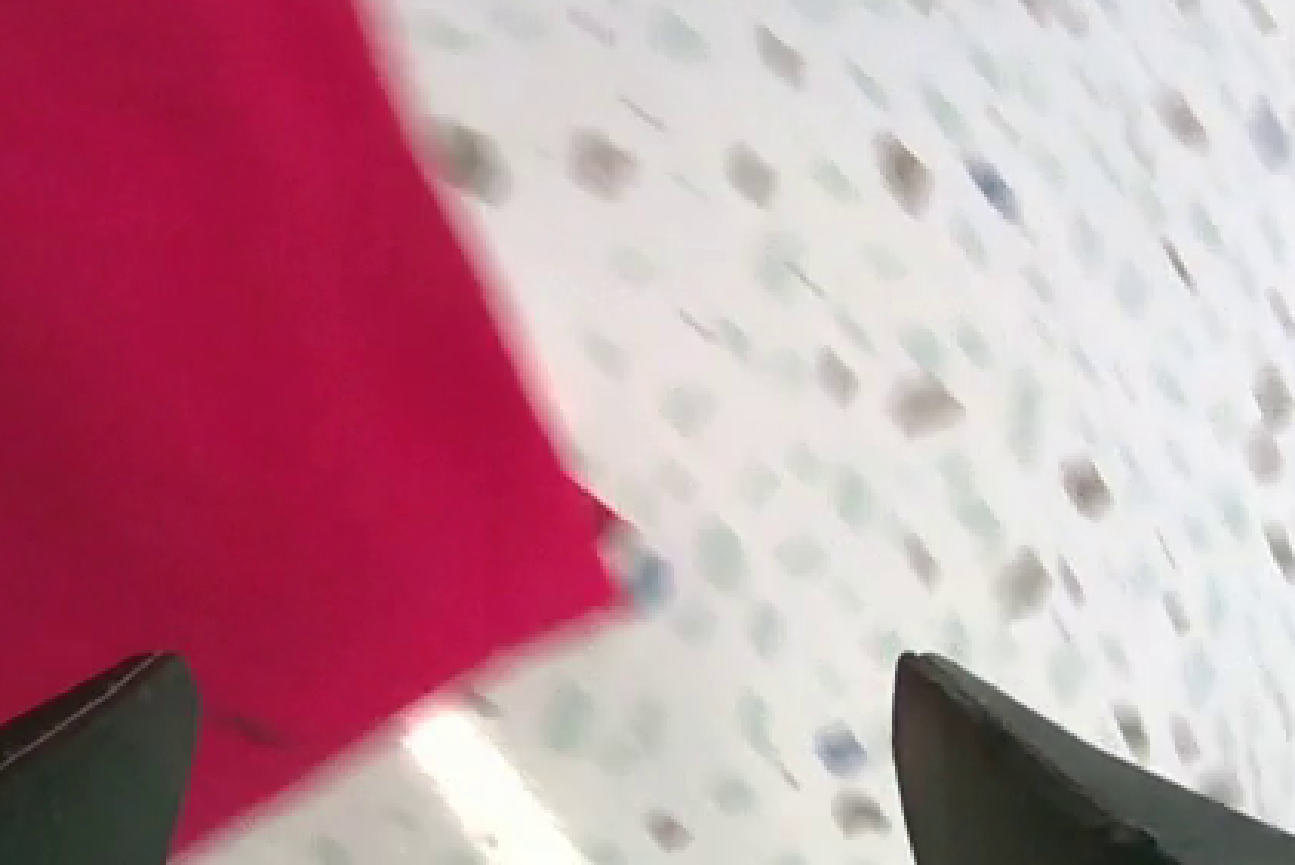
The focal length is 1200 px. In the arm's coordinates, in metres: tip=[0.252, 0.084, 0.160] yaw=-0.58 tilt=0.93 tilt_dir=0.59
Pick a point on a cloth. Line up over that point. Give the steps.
Cloth: pixel (47, 324)
Spot straight below the gripper: (323, 600)
Gap right in the picture: about -0.049 m
Gap up in the picture: about 0.051 m
Picture right, in the arm's axes = (cos(yaw), sin(yaw)) = (cos(-0.58), sin(-0.58)) = (0.836, -0.548)
Picture up, in the arm's axes = (-sin(yaw), cos(yaw)) = (0.548, 0.836)
Move = gap right * picture right + gap up * picture up = -0.049 * (0.836, -0.548) + 0.051 * (0.548, 0.836) = (-0.013, 0.069) m
Goal = tip + move = (0.252, 0.084) + (-0.013, 0.069) = (0.239, 0.153) m
Length of the move = sqrt((-0.013)^2 + 0.069^2) = 0.070 m
Already lined up (within 0.02 m)? 0.070 >= 0.02, so no
